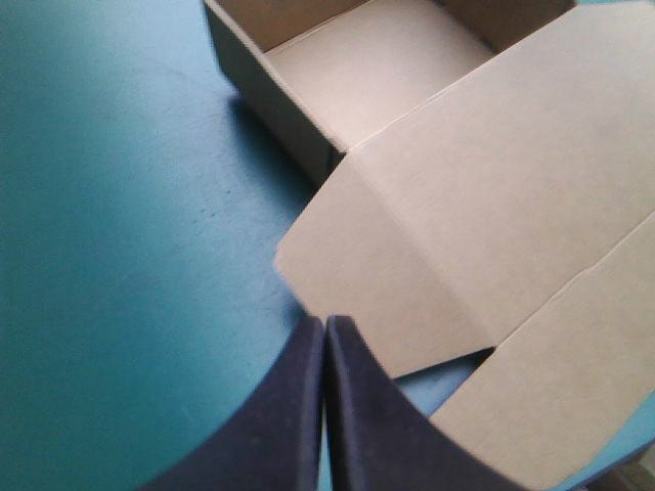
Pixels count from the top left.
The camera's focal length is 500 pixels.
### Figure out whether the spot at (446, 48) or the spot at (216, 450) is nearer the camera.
the spot at (216, 450)

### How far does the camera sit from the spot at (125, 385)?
15 inches

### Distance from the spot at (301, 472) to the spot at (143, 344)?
14 inches

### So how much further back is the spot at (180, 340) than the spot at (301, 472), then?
13 inches

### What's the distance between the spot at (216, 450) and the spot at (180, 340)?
14 inches

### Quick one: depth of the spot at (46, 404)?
14 inches

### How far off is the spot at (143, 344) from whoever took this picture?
15 inches

